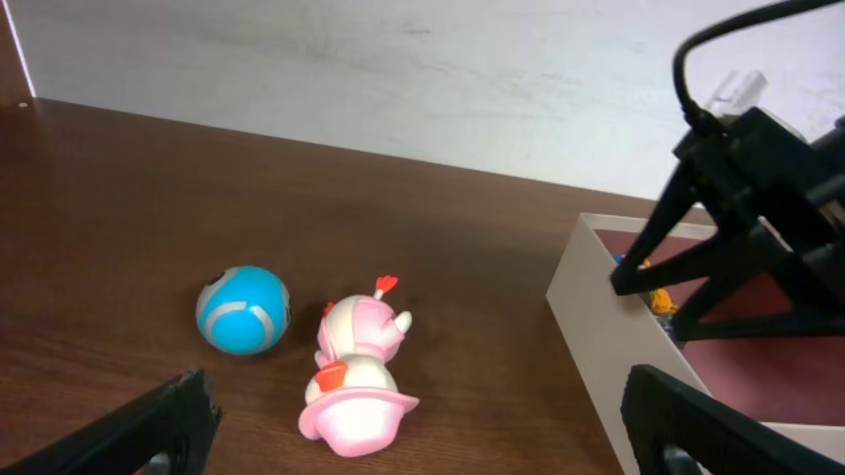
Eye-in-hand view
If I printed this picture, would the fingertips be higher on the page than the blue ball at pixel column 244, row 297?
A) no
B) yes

A) no

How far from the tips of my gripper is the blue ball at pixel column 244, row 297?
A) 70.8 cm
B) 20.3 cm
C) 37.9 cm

B) 20.3 cm

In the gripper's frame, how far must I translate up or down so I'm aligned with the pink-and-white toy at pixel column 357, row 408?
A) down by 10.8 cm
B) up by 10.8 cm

A) down by 10.8 cm

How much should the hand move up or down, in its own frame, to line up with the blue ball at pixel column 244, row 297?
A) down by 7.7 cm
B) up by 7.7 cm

A) down by 7.7 cm

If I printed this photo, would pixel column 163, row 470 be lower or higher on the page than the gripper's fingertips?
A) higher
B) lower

B) lower

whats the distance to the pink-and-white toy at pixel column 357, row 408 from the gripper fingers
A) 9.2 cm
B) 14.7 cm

B) 14.7 cm

